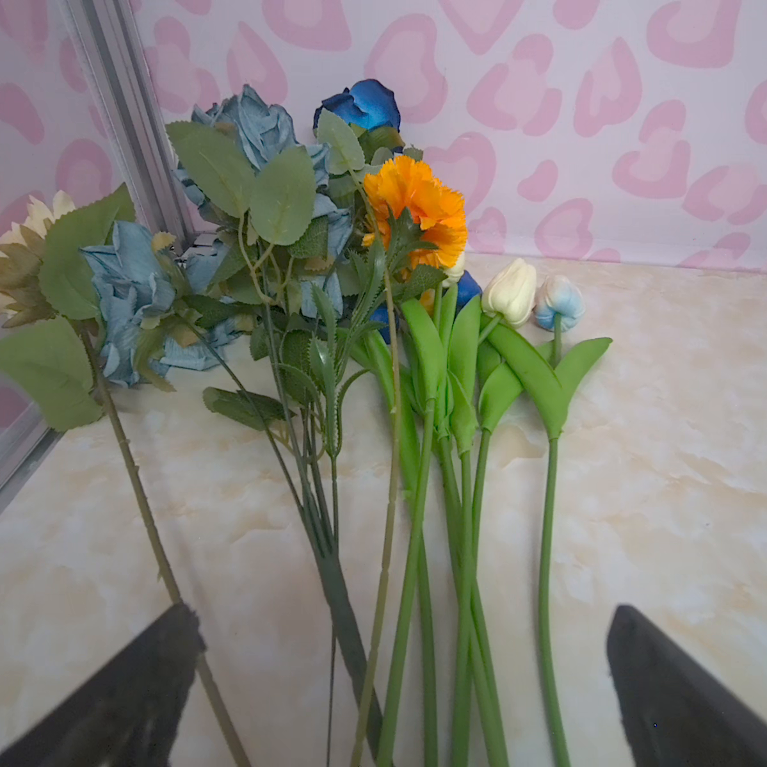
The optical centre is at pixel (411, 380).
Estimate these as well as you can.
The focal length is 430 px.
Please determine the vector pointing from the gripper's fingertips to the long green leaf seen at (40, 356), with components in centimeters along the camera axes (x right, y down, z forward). (-21.7, -6.7, 16.8)
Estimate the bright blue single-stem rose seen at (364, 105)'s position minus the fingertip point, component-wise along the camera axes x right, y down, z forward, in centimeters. (-2.5, -25.5, 24.2)
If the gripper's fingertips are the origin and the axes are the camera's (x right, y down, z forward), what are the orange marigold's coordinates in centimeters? (0.4, -16.4, 16.8)
